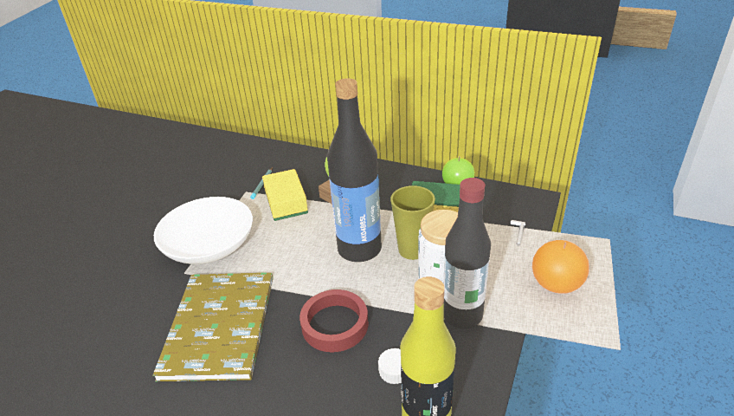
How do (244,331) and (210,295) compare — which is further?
(210,295)

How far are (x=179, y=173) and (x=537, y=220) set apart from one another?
28.57 inches

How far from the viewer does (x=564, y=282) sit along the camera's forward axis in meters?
0.791

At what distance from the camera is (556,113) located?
1243 millimetres

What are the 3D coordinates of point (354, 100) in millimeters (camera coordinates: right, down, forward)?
(-17, -148, 764)

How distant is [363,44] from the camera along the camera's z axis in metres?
1.335

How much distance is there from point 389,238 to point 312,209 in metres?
0.170

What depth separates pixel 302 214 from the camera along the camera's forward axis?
1020 millimetres

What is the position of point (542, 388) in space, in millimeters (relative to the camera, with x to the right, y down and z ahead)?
(481, 496, 1512)

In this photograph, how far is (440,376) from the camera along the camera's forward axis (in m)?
0.584

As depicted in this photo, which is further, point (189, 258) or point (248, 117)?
point (248, 117)

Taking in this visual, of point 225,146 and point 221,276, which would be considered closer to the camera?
point 221,276

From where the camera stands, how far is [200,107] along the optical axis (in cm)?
168.4

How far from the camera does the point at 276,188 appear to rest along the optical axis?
1.025 m

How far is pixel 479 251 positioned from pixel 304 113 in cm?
94.3

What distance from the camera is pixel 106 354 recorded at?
78.8 centimetres

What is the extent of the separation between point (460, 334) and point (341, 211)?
25.5cm
